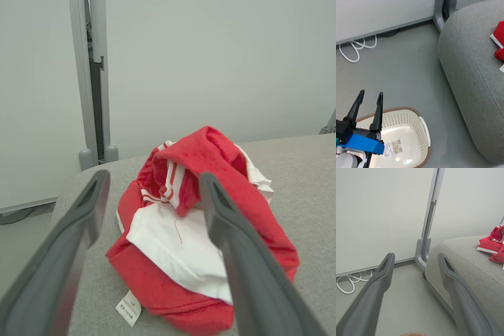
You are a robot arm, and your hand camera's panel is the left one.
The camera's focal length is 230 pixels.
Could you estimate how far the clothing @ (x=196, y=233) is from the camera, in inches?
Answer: 8.3in
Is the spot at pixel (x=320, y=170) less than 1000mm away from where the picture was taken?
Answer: yes
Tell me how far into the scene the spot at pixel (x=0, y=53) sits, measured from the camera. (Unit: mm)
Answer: 460mm
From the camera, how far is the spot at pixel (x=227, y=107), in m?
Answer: 0.807m
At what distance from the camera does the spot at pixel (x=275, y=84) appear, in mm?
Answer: 831mm
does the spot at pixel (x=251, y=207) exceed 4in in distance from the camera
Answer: yes
